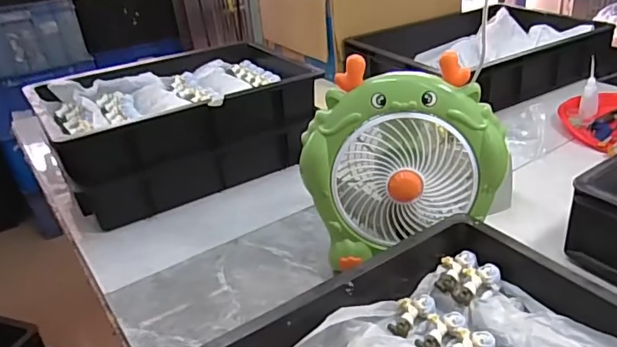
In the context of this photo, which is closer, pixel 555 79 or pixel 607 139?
pixel 607 139

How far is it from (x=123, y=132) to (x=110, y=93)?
30.4cm

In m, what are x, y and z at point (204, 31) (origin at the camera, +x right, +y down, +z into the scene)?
(-0.451, -0.627, 2.373)

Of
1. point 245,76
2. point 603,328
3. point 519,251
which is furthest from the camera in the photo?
point 245,76

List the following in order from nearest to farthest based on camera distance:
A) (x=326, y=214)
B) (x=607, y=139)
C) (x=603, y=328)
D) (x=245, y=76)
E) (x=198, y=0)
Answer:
1. (x=603, y=328)
2. (x=326, y=214)
3. (x=607, y=139)
4. (x=245, y=76)
5. (x=198, y=0)

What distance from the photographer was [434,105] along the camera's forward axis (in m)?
0.606

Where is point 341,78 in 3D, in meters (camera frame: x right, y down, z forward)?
(0.041, -0.113, 0.621)

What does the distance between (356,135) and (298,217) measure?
0.262 m

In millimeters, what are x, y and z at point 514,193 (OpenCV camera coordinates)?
(345, 33, 829)

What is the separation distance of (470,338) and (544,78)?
817 millimetres

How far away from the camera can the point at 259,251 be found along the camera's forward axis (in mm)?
776

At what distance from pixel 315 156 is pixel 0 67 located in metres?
2.108

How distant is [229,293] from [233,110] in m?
0.323

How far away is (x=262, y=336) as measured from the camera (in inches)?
20.13

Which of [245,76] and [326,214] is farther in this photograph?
[245,76]

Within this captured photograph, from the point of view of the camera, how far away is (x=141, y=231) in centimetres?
87.6

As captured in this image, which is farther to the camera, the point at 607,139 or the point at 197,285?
the point at 607,139

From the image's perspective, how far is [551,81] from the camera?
1161 mm

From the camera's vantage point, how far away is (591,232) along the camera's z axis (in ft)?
2.108

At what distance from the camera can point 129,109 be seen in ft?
3.234

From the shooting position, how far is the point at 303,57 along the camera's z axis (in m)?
1.528

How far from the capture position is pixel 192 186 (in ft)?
2.963

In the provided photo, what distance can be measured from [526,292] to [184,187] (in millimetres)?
572
